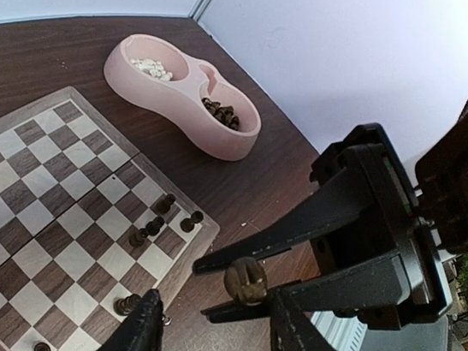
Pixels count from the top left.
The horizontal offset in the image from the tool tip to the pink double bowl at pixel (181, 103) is six centimetres to the left.
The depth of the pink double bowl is forty-five centimetres.
